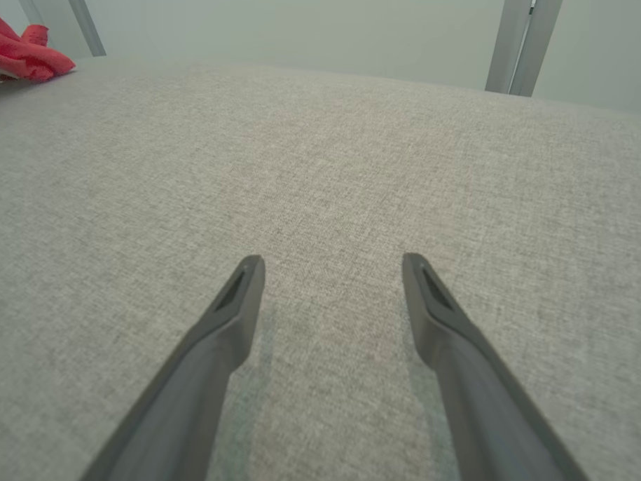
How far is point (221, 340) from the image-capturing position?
0.079 m

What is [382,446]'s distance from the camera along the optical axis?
0.284 feet

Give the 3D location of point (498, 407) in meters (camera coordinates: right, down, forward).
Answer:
(0.033, 0.031, 0.063)

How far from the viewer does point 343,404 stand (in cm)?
9.4

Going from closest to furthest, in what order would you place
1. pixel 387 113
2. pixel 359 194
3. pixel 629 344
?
pixel 629 344 → pixel 359 194 → pixel 387 113

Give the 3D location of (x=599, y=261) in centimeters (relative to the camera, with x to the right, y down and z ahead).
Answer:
(10.0, 0.8, 12.2)

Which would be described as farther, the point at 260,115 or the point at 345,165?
the point at 260,115

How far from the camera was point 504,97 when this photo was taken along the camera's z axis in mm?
233

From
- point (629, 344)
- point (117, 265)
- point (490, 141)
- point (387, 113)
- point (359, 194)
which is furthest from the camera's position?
point (387, 113)

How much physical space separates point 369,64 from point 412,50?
73 millimetres

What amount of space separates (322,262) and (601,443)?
9.3cm

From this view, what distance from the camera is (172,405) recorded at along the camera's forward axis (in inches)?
2.48

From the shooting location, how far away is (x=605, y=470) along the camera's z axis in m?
0.079

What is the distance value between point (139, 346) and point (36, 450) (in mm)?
36

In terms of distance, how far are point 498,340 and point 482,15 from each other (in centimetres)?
51.5

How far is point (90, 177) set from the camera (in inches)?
7.37

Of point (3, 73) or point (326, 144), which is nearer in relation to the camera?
point (326, 144)

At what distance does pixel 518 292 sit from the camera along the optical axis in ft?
0.378

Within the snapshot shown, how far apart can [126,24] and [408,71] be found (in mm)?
660

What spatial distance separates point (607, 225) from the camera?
0.444ft

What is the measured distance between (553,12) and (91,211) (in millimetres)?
555

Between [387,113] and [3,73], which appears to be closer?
[387,113]

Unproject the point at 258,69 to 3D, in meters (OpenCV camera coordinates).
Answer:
(-0.056, -0.155, 0.309)
